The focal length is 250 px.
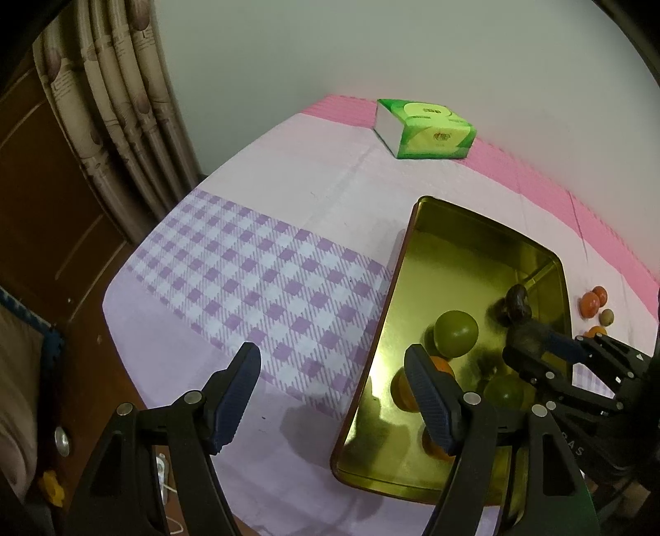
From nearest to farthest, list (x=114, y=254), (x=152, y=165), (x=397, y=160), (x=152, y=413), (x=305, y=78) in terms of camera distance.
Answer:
(x=152, y=413) → (x=397, y=160) → (x=305, y=78) → (x=152, y=165) → (x=114, y=254)

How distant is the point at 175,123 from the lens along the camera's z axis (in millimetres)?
698

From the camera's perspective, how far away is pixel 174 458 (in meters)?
0.04

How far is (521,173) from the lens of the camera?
1.117 feet

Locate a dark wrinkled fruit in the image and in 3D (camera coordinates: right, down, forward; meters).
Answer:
(518, 299), at (0.168, 0.019, 0.182)

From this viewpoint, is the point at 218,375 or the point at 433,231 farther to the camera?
the point at 433,231

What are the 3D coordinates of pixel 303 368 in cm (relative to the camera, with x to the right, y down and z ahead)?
(-2.1, 6.7, 18.2)

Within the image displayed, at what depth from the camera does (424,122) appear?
0.28m

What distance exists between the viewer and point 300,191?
0.911 ft

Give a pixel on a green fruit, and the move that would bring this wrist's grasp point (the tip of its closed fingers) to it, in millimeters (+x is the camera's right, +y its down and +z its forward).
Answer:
(456, 334), offset (92, 6, 36)

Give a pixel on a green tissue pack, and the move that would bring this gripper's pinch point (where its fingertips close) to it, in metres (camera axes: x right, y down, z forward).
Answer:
(425,129), offset (0.126, -0.235, 0.150)

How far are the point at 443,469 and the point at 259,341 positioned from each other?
0.18m

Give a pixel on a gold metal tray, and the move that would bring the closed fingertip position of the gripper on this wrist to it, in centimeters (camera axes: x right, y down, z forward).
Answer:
(483,218), offset (14.4, -9.2, 7.5)

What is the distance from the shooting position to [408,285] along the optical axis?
218mm

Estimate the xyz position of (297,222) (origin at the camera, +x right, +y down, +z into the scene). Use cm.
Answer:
(-3.5, -5.8, 25.3)

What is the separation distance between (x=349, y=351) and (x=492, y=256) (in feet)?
0.61

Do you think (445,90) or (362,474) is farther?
(445,90)

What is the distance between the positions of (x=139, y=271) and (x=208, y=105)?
0.72 meters

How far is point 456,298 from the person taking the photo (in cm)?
21.2

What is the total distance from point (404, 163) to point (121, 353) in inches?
16.08

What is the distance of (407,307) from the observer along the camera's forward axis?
0.21 metres
